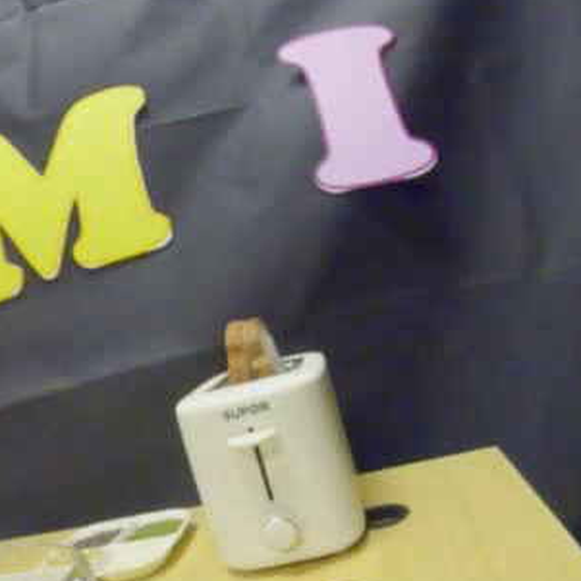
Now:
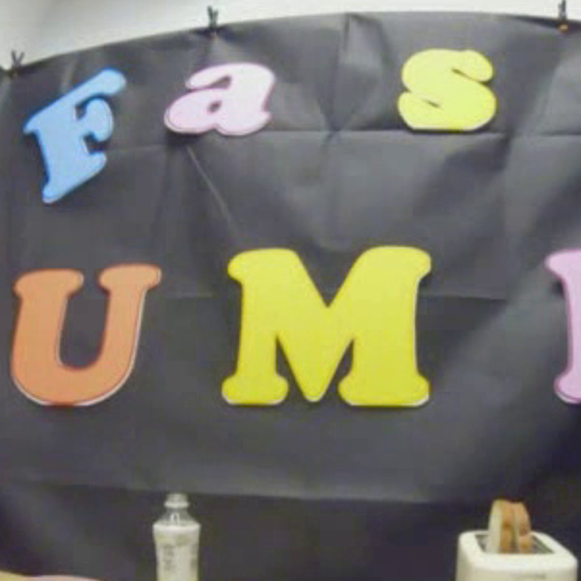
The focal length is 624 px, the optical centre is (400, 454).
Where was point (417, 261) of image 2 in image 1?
[129, 97]
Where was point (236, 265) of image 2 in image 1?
out of view
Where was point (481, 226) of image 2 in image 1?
[201, 45]
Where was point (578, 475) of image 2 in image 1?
[373, 278]
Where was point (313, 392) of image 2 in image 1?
[49, 269]
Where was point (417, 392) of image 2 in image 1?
[158, 232]
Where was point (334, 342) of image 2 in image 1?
[58, 209]
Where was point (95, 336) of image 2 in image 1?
out of view
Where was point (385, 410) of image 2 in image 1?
[128, 262]
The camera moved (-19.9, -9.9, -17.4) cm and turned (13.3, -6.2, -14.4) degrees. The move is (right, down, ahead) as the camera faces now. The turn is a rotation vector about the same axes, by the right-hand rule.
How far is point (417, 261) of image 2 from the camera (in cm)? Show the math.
Same point in image 1: (129, 97)
Lens distortion: too large to triangulate
Depth ≈ 99.6 cm
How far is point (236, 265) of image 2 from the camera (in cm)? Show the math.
Same point in image 1: out of view, so can't triangulate
Depth ≈ 100.4 cm
